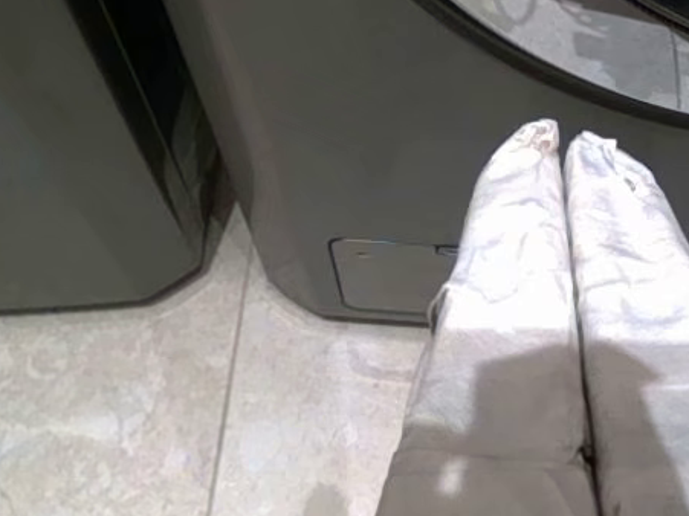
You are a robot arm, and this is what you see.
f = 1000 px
Length of the straight line joining the point at (255, 510) and the dryer seen at (408, 51) in inches? Leave out the unit. Answer: 15.8
The point at (144, 330) or the dryer seen at (408, 51), farther from camera? Answer: point at (144, 330)
Which lies at a shorter distance from the camera: the point at (16, 22) or the point at (37, 371)? Answer: point at (16, 22)
I'm trying to tell which is farther from the camera, the point at (310, 379) or the point at (672, 49). Answer: point at (310, 379)
Report the depth value at the point at (124, 325). I need it in inches. Leave out the unit. Answer: 32.4
The point at (255, 510) closer than 40 inches to the lens? Write 1 for yes and 0 for no. Answer: 1
